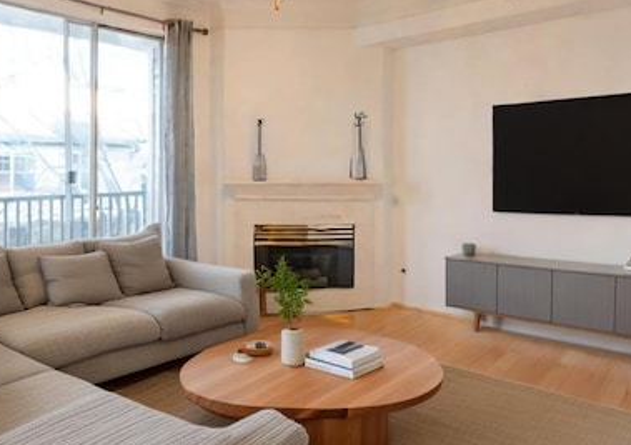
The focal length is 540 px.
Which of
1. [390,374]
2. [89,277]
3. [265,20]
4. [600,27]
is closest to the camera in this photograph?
[390,374]

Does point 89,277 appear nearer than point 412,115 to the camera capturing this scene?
Yes

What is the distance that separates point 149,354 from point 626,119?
140 inches

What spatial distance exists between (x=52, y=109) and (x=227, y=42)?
5.67 ft

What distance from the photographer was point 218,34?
188 inches

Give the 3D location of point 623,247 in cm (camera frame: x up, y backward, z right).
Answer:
(-16, -411, 211)

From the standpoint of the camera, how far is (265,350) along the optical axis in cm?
269

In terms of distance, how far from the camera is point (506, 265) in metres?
4.21

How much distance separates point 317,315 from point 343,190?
115cm

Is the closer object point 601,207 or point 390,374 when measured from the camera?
point 390,374

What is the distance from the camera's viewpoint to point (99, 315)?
292 centimetres

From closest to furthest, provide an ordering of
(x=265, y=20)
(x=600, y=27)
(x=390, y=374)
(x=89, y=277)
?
(x=390, y=374) < (x=89, y=277) < (x=600, y=27) < (x=265, y=20)

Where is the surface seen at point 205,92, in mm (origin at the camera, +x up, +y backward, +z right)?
(1206, -4800, -1025)

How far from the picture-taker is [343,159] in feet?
16.4

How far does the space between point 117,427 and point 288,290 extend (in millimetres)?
1144

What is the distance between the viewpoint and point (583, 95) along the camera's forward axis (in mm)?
4161

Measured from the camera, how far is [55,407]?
181 cm

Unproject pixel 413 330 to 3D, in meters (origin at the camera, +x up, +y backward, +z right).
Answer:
(-0.84, -4.47, 0.75)

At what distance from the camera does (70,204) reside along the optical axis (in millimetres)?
3999

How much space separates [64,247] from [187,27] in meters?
2.25

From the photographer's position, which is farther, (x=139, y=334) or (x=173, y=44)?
(x=173, y=44)

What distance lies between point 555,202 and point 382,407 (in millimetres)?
2761

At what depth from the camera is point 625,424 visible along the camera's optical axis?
115 inches
